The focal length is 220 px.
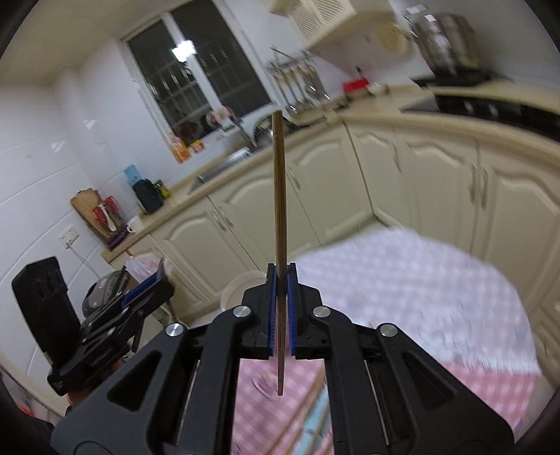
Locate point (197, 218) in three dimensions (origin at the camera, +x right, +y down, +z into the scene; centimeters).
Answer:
(-46.3, 1.8, 113.0)

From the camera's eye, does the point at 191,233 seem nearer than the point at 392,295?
No

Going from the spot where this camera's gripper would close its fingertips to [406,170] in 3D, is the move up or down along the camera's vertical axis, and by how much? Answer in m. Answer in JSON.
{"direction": "up", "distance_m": 0.234}

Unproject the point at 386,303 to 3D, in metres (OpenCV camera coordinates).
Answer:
(0.154, 0.130, 0.274)

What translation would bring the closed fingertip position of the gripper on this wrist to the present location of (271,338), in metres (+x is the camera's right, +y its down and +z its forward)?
(-0.005, 0.008, -0.060)

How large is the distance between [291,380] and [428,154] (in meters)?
0.809

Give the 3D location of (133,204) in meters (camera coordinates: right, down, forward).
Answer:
(-1.135, -0.081, 1.370)

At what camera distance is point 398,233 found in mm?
371

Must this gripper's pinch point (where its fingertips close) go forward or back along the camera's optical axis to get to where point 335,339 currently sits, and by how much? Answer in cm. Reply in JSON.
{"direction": "back", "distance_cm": 6.6}

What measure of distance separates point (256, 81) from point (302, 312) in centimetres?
180.9

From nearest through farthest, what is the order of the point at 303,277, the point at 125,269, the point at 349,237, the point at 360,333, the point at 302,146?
1. the point at 360,333
2. the point at 303,277
3. the point at 125,269
4. the point at 302,146
5. the point at 349,237

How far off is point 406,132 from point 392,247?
58.7cm

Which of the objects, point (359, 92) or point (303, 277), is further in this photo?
point (359, 92)

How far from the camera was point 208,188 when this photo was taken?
108.5cm

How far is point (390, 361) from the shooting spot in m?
0.051

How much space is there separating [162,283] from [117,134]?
1740 millimetres

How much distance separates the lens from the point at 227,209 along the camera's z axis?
1.153m

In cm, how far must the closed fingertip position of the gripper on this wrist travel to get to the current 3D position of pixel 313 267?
29.5

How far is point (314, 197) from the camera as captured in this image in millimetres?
1258

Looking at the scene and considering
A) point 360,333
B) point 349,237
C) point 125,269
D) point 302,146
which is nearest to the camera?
point 360,333

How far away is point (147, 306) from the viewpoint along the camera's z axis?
0.140 m

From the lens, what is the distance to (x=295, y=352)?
0.216 ft

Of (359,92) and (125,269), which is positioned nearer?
(125,269)

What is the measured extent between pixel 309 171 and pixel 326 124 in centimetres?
28.6

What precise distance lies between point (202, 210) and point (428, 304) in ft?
3.618

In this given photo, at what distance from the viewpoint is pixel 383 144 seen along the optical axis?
893mm

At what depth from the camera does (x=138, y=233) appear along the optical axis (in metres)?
1.066
